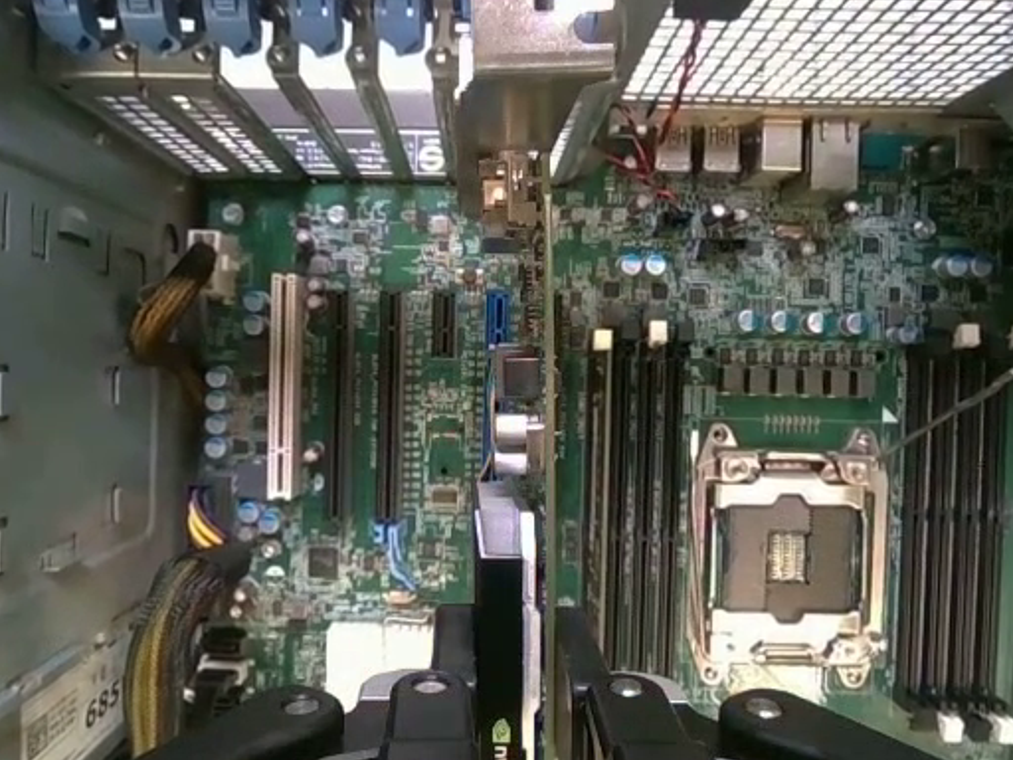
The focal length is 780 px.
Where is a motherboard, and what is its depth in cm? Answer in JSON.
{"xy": [760, 341], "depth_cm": 30.2}
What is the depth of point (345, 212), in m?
0.304
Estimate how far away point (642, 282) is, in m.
0.302
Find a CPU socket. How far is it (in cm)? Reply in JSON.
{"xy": [786, 590], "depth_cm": 30.3}
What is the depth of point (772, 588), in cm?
30.3
